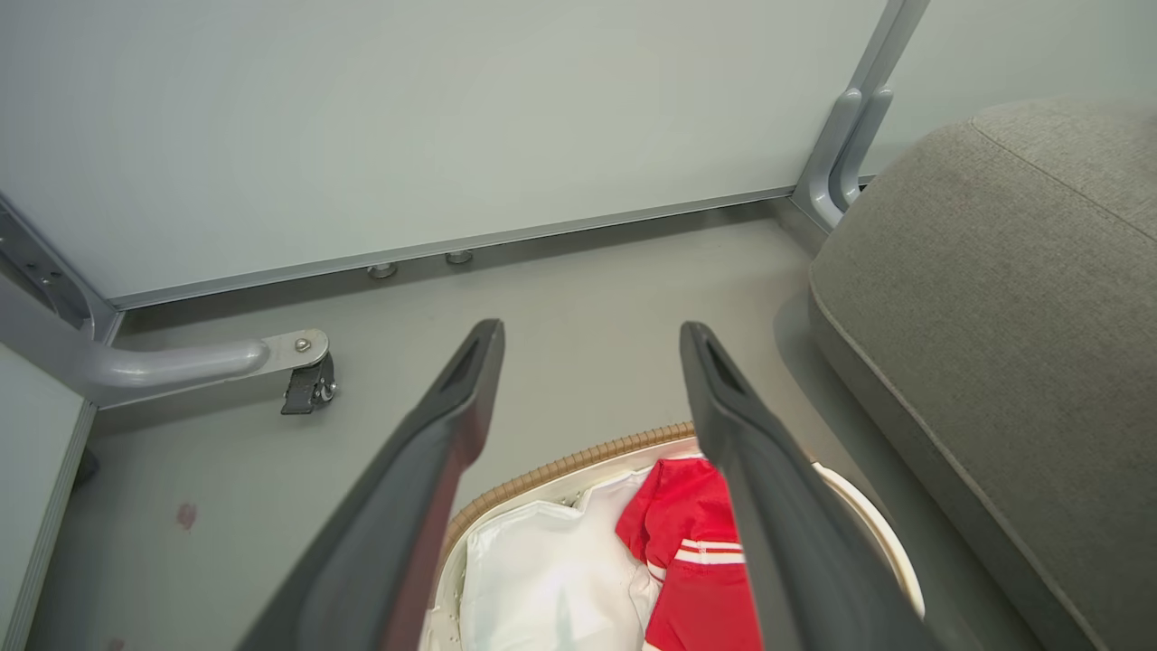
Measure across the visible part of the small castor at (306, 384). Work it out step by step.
Physical span: about 4.5 cm
Endpoints: (297, 368), (319, 407)
Span in pixels = sqrt((319 - 297)^2 + (407 - 368)^2) = 45 px
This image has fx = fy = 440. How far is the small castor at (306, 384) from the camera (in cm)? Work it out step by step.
Depth = focal length * physical span / span in pixels = 440 * 4.5 / 45 = 44.0 cm
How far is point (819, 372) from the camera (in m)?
0.566
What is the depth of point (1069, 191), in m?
0.297
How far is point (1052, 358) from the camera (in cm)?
29.7
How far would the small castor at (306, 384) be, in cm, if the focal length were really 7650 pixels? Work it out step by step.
Depth = focal length * physical span / span in pixels = 7650 * 4.5 / 45 = 765.0 cm
